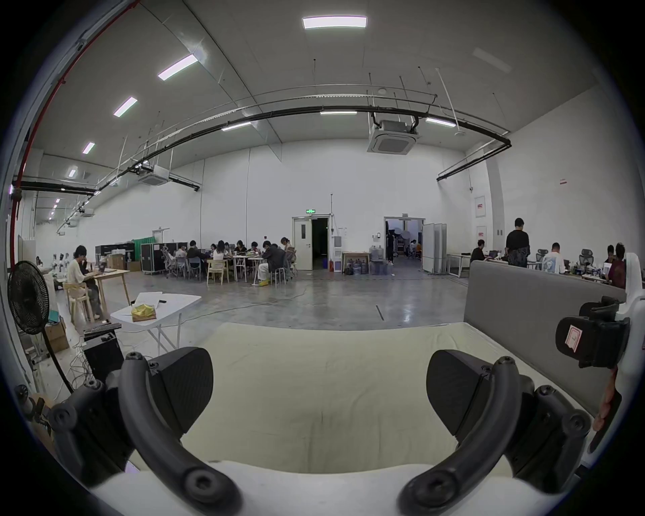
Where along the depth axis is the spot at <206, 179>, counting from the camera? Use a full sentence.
The spot at <206, 179> has a depth from the camera of 734.5 cm.
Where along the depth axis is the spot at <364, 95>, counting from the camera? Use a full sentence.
The spot at <364, 95> has a depth from the camera of 287.4 cm.
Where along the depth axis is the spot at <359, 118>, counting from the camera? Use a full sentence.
The spot at <359, 118> has a depth from the camera of 530.4 cm.
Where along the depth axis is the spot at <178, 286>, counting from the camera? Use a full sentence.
The spot at <178, 286> has a depth from the camera of 441.8 cm.
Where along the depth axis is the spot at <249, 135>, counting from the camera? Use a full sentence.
The spot at <249, 135> has a depth from the camera of 600.5 cm.
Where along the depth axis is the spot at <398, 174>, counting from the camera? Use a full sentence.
The spot at <398, 174> has a depth from the camera of 683.3 cm.
